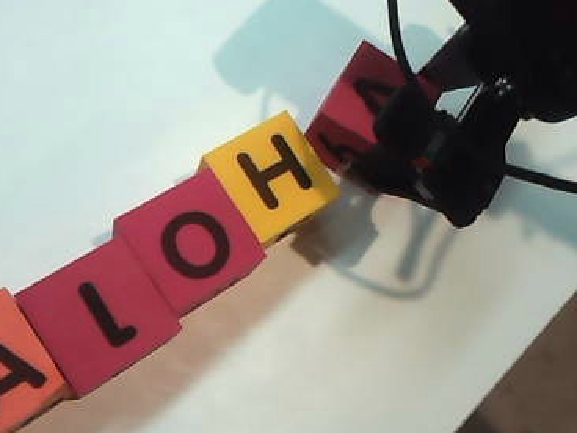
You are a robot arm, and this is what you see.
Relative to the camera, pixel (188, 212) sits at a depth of 32.4 cm.
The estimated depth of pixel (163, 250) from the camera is 31.7 cm.
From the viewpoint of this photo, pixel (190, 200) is 32.5 cm away.
